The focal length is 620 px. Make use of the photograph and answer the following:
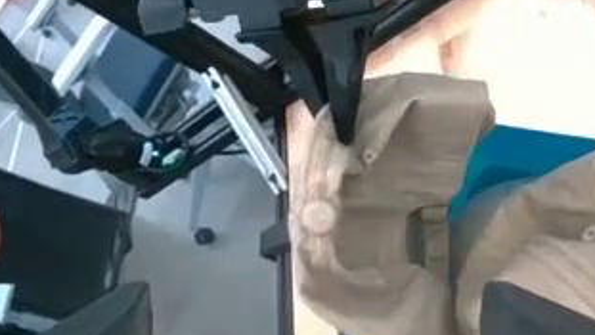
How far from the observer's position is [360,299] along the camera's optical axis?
11.72 inches

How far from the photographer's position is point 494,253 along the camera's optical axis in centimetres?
32.0

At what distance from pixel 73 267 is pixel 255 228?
84.1cm

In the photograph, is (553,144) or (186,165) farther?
(186,165)

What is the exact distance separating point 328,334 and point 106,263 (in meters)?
2.159

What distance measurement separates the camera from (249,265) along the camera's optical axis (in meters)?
1.986

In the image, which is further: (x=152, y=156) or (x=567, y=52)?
(x=152, y=156)

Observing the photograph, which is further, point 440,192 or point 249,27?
point 440,192

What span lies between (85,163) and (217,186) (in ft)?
5.016

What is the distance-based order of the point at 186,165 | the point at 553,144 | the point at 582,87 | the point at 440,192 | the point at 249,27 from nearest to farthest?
1. the point at 249,27
2. the point at 440,192
3. the point at 553,144
4. the point at 582,87
5. the point at 186,165

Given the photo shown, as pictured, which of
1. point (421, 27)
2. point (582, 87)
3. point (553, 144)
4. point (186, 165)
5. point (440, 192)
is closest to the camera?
point (440, 192)

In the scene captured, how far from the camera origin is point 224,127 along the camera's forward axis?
0.789 m

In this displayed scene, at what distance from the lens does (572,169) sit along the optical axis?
1.067ft

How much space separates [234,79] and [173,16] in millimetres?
372

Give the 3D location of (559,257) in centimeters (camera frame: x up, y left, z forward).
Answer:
(-4.3, -12.4, 29.8)

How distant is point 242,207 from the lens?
2147 mm

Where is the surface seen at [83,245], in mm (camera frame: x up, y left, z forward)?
(-323, 883, 2481)

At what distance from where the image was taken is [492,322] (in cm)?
10.4

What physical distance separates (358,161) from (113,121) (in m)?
0.568

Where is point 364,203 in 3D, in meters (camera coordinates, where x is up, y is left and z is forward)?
(-0.020, -0.035, 0.330)

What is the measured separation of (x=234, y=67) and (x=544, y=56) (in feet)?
1.050

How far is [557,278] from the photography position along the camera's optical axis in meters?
0.293

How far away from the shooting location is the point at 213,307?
2042mm
